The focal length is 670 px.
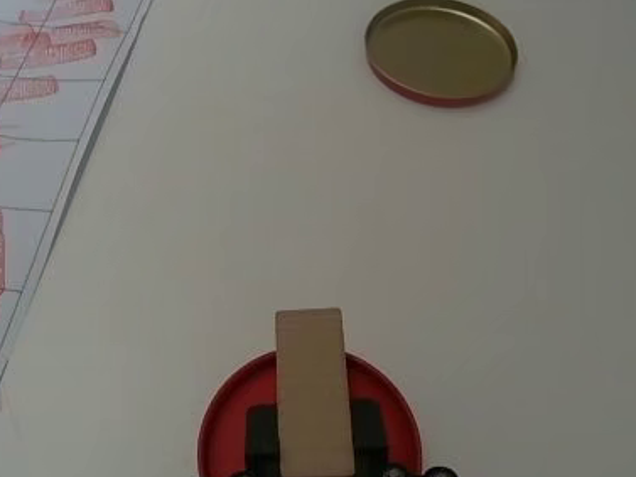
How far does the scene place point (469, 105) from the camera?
0.931ft

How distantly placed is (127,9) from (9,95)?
68 mm

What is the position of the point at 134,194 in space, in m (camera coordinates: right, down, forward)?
(-0.069, -0.016, 0.249)

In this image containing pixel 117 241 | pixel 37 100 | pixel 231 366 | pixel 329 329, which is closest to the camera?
pixel 329 329

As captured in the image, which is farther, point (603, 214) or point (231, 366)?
point (603, 214)

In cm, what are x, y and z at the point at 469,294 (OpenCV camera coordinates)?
(5.4, 2.0, 23.6)

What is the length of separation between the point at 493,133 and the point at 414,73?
44 millimetres

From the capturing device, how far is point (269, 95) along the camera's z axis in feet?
0.917

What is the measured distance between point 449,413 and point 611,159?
0.440 feet

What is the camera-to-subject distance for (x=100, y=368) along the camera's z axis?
21.2cm

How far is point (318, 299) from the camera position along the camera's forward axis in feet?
0.757

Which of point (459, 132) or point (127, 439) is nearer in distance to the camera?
point (127, 439)

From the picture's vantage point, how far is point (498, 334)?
22.9 cm

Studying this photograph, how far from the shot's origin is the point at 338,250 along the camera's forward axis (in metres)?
0.242

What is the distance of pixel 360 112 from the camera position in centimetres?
27.8

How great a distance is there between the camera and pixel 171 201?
0.815 ft

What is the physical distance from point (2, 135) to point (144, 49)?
0.233ft

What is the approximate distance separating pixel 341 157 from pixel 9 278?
0.429 ft

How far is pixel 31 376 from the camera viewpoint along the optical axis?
20.9cm

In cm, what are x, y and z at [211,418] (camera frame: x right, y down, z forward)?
(-3.3, 5.6, 20.2)

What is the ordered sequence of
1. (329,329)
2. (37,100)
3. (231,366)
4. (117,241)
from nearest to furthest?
(329,329)
(231,366)
(117,241)
(37,100)

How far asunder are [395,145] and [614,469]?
0.141 m

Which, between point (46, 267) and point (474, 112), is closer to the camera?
point (46, 267)
